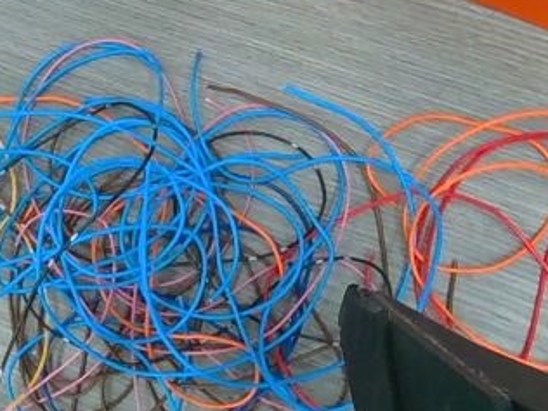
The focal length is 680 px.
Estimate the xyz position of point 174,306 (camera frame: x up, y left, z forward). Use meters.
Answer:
(-0.042, 0.041, 0.277)

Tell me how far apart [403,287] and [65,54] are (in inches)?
7.36

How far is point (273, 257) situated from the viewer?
0.298m

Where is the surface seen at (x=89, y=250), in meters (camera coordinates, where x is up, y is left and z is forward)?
(-0.020, 0.082, 0.295)

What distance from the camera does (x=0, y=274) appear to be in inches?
10.67

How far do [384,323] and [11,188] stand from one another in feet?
0.724

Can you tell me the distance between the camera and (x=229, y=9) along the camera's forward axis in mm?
320

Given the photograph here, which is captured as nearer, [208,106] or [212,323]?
[212,323]

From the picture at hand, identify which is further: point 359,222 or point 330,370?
point 359,222

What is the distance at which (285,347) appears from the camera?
28.3 cm

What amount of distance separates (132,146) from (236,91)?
53 millimetres

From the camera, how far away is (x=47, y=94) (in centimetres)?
31.0

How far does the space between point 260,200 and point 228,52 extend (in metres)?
0.072

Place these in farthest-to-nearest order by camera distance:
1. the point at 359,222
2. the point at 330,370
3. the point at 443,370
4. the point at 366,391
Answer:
1. the point at 359,222
2. the point at 330,370
3. the point at 366,391
4. the point at 443,370

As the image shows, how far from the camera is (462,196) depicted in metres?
0.296

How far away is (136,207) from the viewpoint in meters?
0.296

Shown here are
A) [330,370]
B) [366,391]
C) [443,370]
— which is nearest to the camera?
[443,370]

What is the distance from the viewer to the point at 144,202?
24.3 cm

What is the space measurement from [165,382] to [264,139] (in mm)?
115

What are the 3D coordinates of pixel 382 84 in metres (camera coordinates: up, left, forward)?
(0.054, -0.047, 0.315)

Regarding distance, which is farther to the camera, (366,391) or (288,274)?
(288,274)

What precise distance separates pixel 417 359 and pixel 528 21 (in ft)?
0.805

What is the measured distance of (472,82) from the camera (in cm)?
31.5
